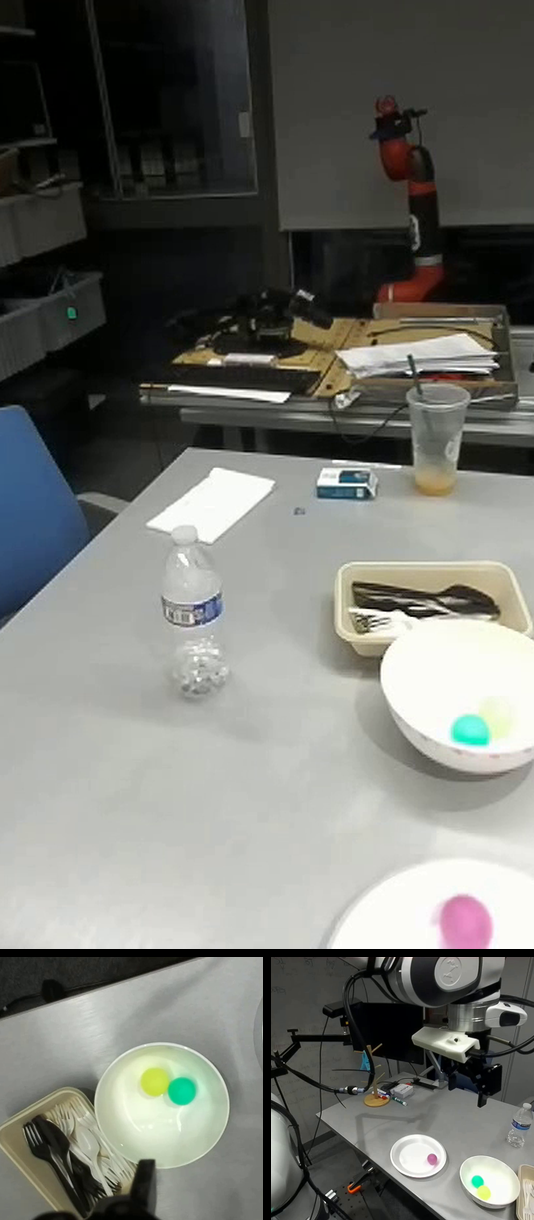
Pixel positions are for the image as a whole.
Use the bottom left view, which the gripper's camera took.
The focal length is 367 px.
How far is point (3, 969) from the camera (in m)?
1.16
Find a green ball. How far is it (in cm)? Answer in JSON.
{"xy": [182, 1092], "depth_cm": 50.5}
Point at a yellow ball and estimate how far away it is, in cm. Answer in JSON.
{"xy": [154, 1082], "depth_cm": 50.3}
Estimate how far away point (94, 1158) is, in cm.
58.3
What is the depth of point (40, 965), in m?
1.16
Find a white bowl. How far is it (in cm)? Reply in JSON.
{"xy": [160, 1138], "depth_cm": 54.8}
